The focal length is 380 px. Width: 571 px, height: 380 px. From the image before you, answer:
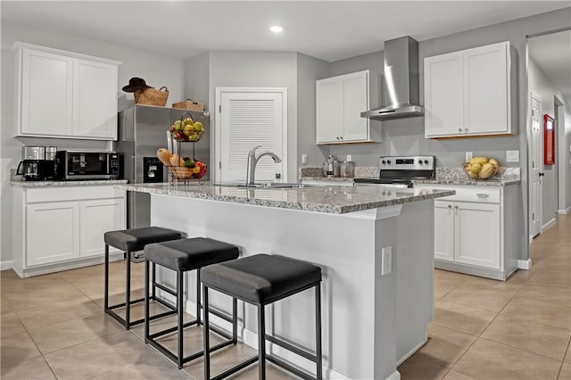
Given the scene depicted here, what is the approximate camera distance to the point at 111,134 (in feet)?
14.5

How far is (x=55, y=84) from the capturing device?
13.1 ft

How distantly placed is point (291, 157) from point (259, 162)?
0.44 m

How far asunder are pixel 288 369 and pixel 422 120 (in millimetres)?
3718

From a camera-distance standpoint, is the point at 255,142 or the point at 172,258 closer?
the point at 172,258

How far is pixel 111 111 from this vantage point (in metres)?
4.42

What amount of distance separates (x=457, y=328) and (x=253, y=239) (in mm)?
1488

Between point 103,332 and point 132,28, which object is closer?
point 103,332

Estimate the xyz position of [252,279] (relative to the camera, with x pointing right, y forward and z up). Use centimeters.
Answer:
(-13, 157, -37)

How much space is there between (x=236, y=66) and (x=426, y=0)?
2475 mm

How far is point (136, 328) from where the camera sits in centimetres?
253

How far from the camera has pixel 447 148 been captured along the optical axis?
4516 millimetres

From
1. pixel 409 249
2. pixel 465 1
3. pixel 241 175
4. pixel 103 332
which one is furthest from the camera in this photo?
pixel 241 175

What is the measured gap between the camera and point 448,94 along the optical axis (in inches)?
164

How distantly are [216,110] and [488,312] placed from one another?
12.5ft

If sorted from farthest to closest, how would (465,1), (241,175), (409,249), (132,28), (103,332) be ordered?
(241,175)
(132,28)
(465,1)
(103,332)
(409,249)

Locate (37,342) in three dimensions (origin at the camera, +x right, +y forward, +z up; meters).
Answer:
(-1.51, 2.31, -0.93)

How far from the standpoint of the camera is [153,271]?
2.89 metres

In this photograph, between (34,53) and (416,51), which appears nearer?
(34,53)

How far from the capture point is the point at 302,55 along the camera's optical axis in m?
5.17

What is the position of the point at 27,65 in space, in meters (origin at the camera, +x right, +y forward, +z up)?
(-2.60, 3.83, 1.25)

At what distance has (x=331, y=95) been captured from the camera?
521 cm

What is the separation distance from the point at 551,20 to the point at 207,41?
371 centimetres
